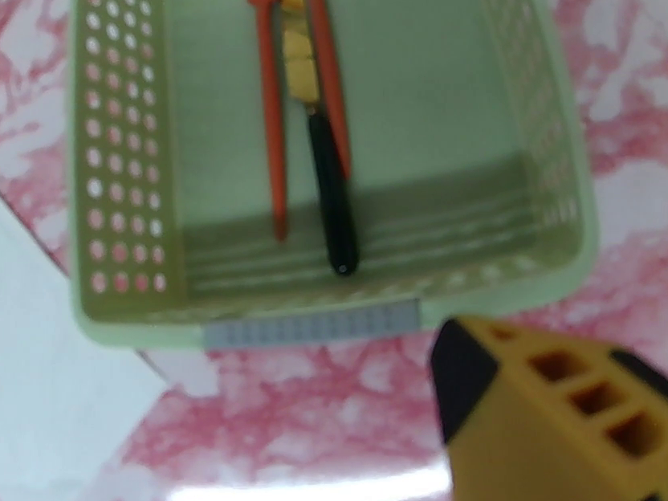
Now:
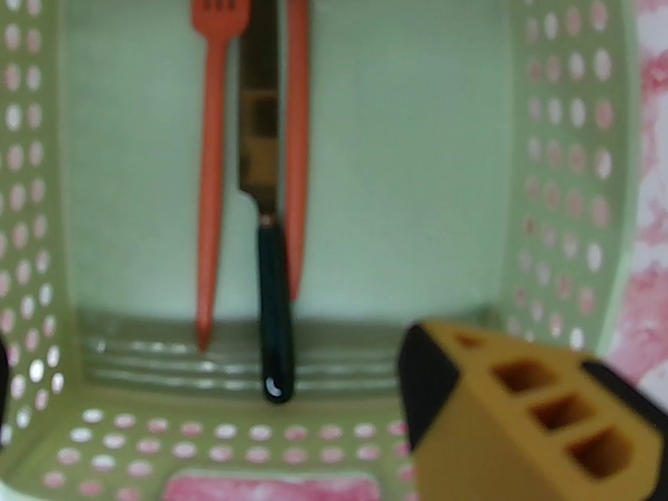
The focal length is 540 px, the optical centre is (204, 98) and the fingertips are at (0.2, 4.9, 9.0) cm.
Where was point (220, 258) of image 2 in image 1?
[286, 159]
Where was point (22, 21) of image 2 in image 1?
[138, 33]
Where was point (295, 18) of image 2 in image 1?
out of view
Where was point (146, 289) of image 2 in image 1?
[233, 199]
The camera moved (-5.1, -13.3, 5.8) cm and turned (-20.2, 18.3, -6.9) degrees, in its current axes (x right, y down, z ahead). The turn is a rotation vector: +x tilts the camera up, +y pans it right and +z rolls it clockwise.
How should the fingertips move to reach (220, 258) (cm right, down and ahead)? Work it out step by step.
Same point in image 1: (286, 159)
Lens distortion: small
Corrected for the turn = (286, 159) rotated by (20.2, -18.3, 6.9) degrees = (114, -37)
Parallax in y = -37 - 258 = -295 px
Pixels from centre = -37 - 98 = -135 px
Depth = (focal length * move down - pixels from centre * move ahead) / parallax = (540 * (-13.3) - (-135) * 5.8) / (-295) = (-7182 - (-783)) / (-295) = -6399 / (-295) = 21.7 cm
Right of the camera ~ 0.7 cm
Down from the camera ~ 6.7 cm
Offset = (right, down, depth) - fingertips = (0.7, 6.7, 21.7) - (0.2, 4.9, 9.0) = (0.5, 1.8, 12.7) cm
Between the fingers? no
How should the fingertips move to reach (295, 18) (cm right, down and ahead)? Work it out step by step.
Same point in image 1: out of view, so can't triangulate
Depth by eye ~ 20.1 cm
Right of the camera = (x - centre x) * depth / focal length = (295 - 204) * 20.1 / 540 = 3.4 cm
Down from the camera = (y - centre y) * depth / focal length = (18 - 98) * 20.1 / 540 = -3.0 cm
Offset = (right, down, depth) - fingertips = (3.4, -3.0, 20.1) - (0.2, 4.9, 9.0) = (3.2, -7.9, 11.1) cm
Between the fingers? no
